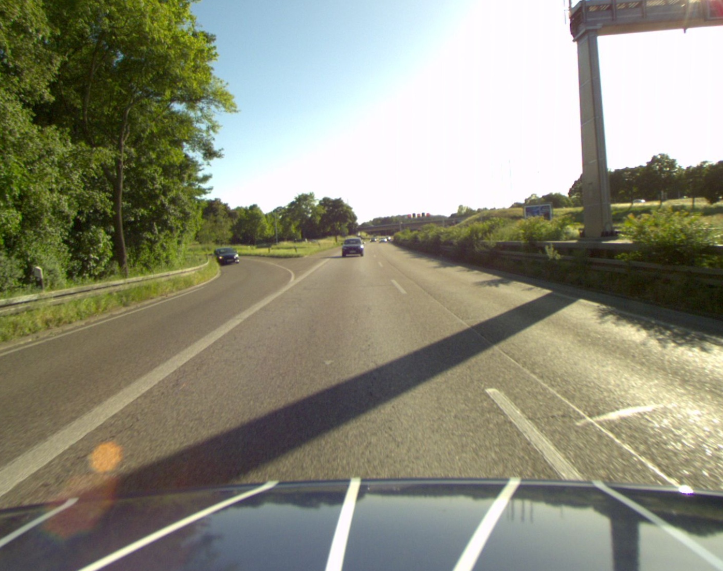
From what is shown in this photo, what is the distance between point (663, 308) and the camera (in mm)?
9320

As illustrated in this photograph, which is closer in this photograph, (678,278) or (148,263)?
(678,278)

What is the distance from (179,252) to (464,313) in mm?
26161

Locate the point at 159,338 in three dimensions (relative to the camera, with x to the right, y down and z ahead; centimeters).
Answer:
(-370, 94, 871)

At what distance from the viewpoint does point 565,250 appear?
1548cm

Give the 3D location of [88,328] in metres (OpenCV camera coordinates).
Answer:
(-6.00, 0.92, 10.39)

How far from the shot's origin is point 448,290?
545 inches

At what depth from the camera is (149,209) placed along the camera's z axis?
20.0m

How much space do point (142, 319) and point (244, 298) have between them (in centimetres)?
341

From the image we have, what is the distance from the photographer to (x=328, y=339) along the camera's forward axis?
7.88 metres

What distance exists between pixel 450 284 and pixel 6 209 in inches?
480

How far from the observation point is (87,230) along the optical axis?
17994mm

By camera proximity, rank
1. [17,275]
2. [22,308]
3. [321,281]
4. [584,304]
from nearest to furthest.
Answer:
[22,308] → [584,304] → [17,275] → [321,281]

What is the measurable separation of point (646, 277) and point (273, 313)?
27.3 feet

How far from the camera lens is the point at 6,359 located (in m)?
7.69

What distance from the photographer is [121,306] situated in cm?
1250

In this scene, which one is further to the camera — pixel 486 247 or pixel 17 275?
pixel 486 247

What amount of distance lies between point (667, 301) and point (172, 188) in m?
18.8

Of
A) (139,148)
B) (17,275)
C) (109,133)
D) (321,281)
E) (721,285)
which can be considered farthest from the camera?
(139,148)

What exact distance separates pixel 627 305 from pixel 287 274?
52.4 feet

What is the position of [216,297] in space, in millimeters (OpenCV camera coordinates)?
(-4625, 353, 14944)

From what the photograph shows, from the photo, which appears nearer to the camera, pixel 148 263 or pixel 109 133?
pixel 109 133

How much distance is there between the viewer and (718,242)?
28.0 feet
